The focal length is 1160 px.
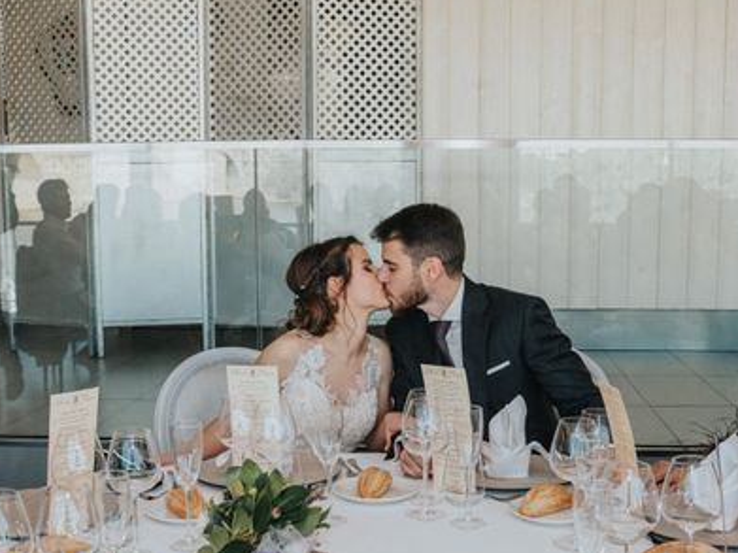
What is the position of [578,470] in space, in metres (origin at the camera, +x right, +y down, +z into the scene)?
(0.36, 0.33, 1.96)

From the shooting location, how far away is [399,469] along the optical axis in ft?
8.50

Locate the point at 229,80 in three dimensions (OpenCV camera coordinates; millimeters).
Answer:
(-779, -1094, 6567)

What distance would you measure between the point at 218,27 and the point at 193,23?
0.51 ft

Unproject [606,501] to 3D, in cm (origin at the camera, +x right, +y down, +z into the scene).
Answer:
(35, 33, 170)

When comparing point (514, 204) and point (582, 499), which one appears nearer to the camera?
point (582, 499)

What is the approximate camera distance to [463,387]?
2.28 meters

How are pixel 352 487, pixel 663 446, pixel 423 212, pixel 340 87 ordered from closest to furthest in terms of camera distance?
pixel 352 487 → pixel 423 212 → pixel 663 446 → pixel 340 87

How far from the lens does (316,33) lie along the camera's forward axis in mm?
6338

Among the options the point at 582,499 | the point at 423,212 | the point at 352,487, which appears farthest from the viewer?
the point at 423,212

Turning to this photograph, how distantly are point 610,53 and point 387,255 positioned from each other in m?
4.10

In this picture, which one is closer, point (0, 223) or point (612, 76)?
point (0, 223)

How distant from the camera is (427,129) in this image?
7.03 m

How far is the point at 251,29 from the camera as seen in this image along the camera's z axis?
6441 millimetres

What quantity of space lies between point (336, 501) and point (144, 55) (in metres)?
4.63

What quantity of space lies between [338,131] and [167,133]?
0.95 m

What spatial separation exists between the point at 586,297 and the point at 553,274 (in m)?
0.22

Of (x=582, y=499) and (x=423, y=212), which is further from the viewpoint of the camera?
(x=423, y=212)

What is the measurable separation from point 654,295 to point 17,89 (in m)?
3.98

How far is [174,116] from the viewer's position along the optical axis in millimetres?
6515

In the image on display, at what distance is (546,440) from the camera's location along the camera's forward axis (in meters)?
3.33

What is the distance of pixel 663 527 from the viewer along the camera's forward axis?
1.94m

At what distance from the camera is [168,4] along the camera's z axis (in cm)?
647
